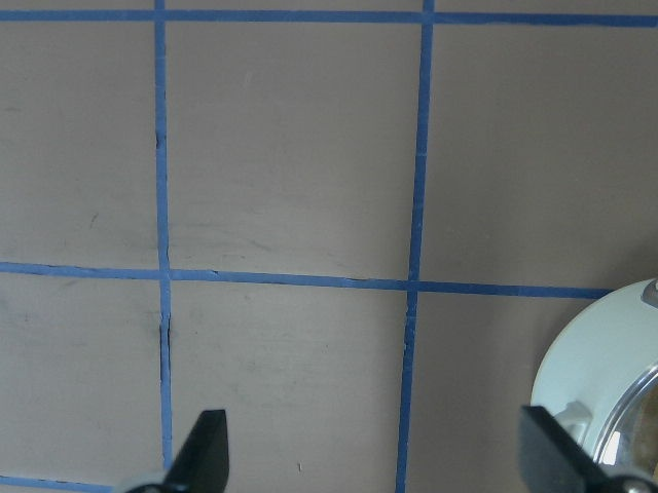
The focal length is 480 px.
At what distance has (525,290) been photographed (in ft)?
1.44

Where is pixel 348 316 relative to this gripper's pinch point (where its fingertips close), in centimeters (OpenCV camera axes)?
(0.2, 1.0, 29.5)

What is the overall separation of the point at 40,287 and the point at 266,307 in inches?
9.05

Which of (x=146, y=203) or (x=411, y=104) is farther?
(x=146, y=203)

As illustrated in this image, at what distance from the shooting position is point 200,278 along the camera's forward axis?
0.46m

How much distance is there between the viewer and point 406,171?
0.43 metres

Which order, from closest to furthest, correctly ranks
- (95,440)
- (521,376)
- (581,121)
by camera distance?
(581,121), (521,376), (95,440)

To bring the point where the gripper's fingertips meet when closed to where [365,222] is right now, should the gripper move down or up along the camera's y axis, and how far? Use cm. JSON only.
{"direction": "up", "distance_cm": 8.0}

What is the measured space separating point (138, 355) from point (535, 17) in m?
0.48

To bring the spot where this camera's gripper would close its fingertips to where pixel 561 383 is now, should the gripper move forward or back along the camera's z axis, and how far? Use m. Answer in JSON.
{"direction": "forward", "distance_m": 0.216}

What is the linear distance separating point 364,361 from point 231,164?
0.23 meters

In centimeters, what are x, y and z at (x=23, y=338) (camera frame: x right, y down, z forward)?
(-31.8, 9.5, 48.5)

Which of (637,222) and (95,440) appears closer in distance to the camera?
(637,222)

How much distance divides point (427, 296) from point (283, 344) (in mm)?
147

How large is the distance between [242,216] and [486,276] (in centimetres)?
23.6

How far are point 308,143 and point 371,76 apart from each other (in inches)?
3.19

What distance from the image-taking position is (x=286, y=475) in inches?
19.05

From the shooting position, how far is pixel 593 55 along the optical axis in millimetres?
407

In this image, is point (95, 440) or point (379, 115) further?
point (95, 440)

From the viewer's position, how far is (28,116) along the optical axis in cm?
45.1

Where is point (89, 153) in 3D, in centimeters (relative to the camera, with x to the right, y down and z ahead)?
(-23.2, -8.8, 45.2)

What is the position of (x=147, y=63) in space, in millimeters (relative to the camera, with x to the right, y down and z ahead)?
(-171, -168, 436)

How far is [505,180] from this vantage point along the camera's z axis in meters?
0.43

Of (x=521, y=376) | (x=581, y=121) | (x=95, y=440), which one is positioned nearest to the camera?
(x=581, y=121)

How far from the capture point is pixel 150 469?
0.50m

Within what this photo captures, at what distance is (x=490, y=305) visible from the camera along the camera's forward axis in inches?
17.50

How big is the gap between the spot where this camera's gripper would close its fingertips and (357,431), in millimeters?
336
